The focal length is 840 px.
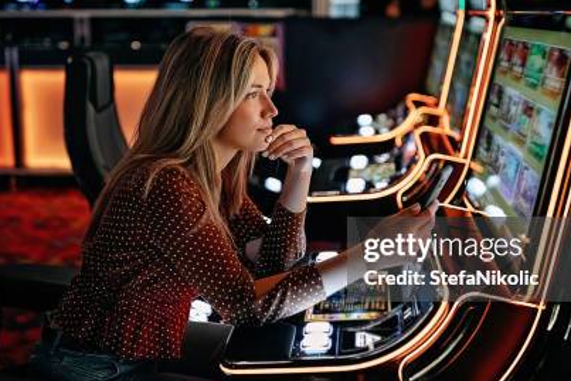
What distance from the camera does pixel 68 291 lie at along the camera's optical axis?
1.47 m

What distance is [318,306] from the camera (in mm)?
1529

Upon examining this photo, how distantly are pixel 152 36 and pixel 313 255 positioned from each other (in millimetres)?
6230

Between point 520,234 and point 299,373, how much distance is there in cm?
47

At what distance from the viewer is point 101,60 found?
2.52 meters

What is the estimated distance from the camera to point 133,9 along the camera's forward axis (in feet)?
24.9

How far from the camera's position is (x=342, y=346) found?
1.36 metres

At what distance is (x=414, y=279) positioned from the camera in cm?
150

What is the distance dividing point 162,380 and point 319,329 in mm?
281

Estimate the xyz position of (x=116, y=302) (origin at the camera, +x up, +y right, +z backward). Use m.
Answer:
(-0.18, -0.28, -1.39)

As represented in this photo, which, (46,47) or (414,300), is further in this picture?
(46,47)

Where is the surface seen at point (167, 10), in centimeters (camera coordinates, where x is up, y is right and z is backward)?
(162, -106, -753)

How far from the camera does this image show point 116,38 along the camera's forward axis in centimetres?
762

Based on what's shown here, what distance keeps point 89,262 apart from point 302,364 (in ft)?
1.33

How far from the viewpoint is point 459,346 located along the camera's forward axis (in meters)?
1.50

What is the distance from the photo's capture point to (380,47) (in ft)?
12.9

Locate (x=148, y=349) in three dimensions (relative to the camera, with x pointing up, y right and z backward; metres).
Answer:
(-0.26, -0.22, -1.38)

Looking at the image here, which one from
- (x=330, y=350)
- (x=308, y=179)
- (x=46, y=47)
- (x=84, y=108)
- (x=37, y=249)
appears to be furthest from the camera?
(x=46, y=47)

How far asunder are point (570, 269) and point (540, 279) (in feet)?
0.16

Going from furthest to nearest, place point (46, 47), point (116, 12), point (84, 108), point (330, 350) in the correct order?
point (116, 12) → point (46, 47) → point (84, 108) → point (330, 350)

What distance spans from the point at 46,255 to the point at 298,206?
2.50 meters

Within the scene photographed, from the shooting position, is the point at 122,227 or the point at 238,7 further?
the point at 238,7

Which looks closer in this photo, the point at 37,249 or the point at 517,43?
the point at 517,43
